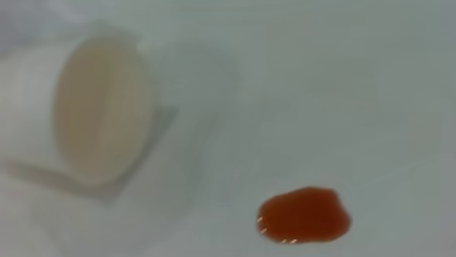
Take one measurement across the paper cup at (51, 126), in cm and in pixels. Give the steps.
Actual size ≈ 5.9 cm
Opposite edges: (34, 49), (62, 173)
Apparent size = √((62 − 34)² + (173 − 49)²) = 127 px
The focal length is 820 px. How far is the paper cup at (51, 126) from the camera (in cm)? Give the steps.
Distance from the camera = focal length × actual size ÷ apparent size = 820 × 5.9 ÷ 127 = 38.1 cm
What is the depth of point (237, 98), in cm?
44.0
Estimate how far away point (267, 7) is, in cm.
50.0
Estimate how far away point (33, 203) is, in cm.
40.3
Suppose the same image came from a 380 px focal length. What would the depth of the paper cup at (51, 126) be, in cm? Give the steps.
Distance from the camera = focal length × actual size ÷ apparent size = 380 × 5.9 ÷ 127 = 17.7 cm
